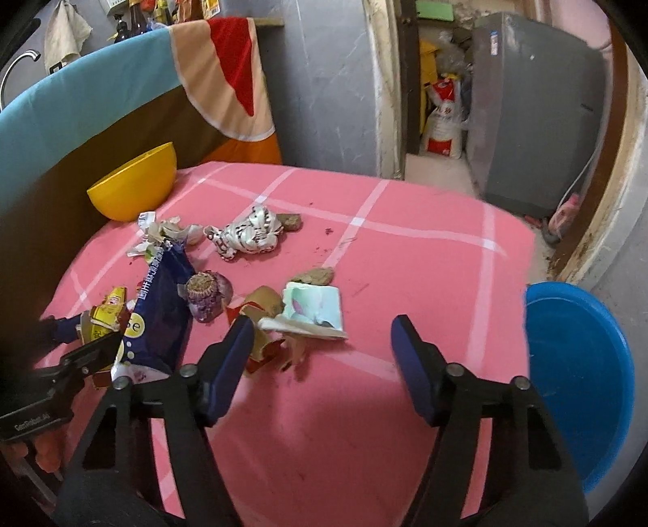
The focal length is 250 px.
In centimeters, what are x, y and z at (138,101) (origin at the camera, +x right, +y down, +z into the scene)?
(-26.2, -22.7, 23.4)

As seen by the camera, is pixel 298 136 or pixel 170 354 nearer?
pixel 170 354

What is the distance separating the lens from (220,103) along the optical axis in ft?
1.20

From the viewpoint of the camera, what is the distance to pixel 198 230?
0.20 meters

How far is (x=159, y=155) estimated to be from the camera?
23.0cm

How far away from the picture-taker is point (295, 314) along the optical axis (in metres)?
0.14

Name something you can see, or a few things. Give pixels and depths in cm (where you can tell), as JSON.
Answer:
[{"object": "blue basin", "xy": [579, 377]}, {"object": "torn pale green paper cup", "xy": [314, 310], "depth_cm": 14.0}]

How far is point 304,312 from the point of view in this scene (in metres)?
0.14

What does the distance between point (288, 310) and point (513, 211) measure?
112.9 cm

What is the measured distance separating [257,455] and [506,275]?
178 mm

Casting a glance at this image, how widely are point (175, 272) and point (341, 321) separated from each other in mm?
120

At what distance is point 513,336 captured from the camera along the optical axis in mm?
104

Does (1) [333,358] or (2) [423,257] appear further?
(2) [423,257]

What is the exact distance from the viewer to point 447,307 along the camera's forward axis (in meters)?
0.12

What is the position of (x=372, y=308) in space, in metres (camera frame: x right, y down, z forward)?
(0.031, 0.029, 0.140)

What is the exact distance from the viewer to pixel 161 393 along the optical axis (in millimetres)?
60

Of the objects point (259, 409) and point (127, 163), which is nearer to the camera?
point (259, 409)

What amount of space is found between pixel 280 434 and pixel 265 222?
143 mm
